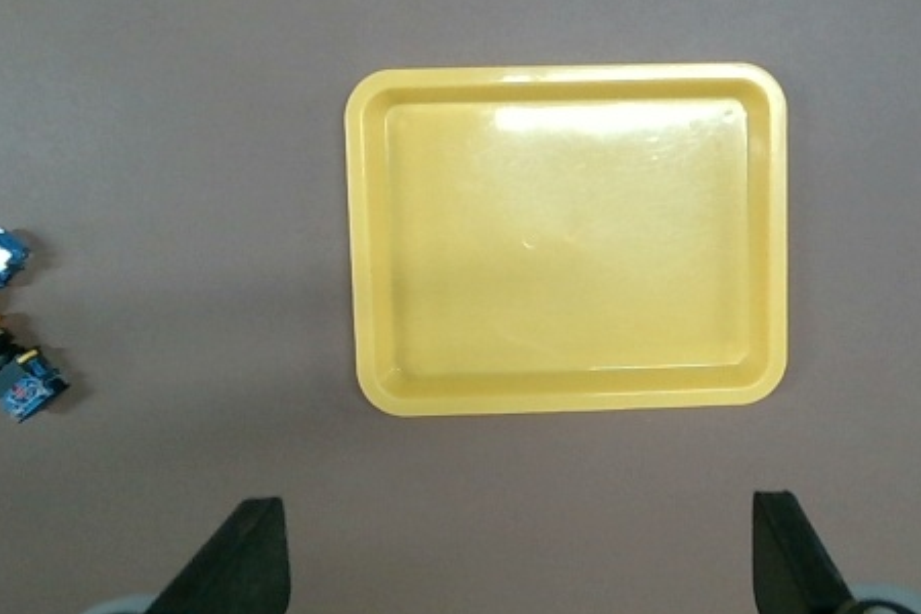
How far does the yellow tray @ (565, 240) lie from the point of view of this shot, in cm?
Depth: 62.7 cm.
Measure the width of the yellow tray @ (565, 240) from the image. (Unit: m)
Roughly 0.332 m.
